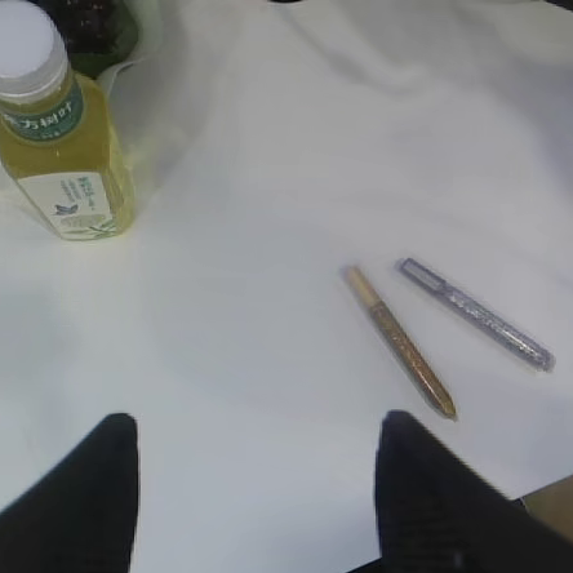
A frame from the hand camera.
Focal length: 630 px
Which direction along each gripper axis, and how far, to get the fingertips on the bottle located at (56, 138)? Use a full sentence.
=> To touch the bottle located at (56, 138), the robot must shift its gripper 0.099 m left, 0.029 m up and 0.221 m forward.
which way to nudge the arm for the silver glitter glue pen located at (460, 302), left or right
Use a full sentence.
=> In this image, the silver glitter glue pen located at (460, 302) sits on the gripper's right.
How far forward is the silver glitter glue pen located at (460, 302), measured from the fingertips along where the gripper points? Use a full sentence.
=> The approach-axis offset between the TCP and the silver glitter glue pen located at (460, 302) is 0.330 m.
